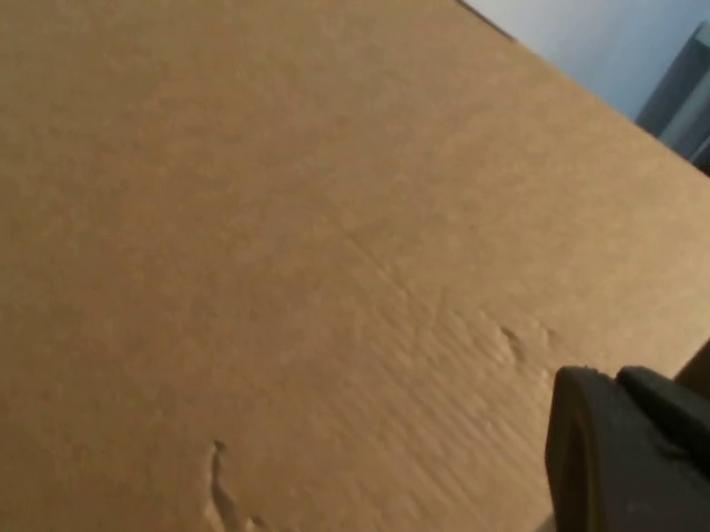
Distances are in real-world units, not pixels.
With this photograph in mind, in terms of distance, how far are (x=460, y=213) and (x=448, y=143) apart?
3.8 centimetres

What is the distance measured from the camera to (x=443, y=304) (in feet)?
0.655

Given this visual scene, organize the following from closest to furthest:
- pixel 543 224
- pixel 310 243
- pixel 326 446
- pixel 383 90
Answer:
1. pixel 326 446
2. pixel 310 243
3. pixel 543 224
4. pixel 383 90

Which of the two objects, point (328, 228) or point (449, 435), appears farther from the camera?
point (328, 228)

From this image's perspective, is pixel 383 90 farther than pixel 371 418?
Yes

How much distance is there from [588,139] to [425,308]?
12.8cm

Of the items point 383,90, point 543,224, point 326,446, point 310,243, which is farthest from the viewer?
point 383,90

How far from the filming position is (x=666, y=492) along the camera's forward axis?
0.253 feet

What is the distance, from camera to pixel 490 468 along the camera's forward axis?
16.7 centimetres

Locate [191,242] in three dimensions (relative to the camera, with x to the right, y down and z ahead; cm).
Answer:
(-4.7, -0.9, 19.3)

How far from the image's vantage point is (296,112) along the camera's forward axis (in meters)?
0.245

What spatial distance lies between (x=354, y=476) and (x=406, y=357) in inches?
1.50

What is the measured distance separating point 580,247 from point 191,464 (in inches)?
5.83

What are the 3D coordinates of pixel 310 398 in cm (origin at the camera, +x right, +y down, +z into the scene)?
(-1.2, 3.1, 16.8)

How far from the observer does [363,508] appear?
0.153 m

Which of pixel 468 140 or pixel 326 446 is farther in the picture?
pixel 468 140

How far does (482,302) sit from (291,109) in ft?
0.332

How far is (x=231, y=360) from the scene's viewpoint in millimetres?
170

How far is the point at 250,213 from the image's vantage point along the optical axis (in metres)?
0.206

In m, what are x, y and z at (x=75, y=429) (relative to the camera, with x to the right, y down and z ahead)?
(-0.062, 0.034, 0.149)

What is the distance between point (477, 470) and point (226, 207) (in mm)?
105

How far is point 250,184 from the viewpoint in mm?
215

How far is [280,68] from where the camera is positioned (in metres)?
0.261
